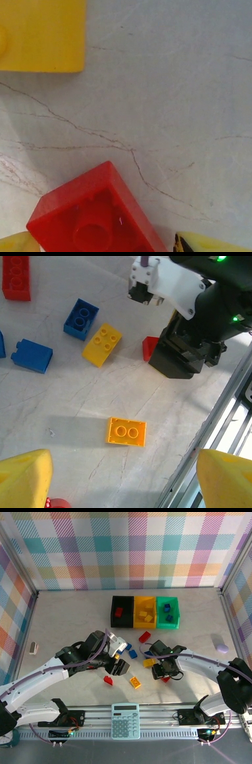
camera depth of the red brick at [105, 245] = 8.6 centimetres
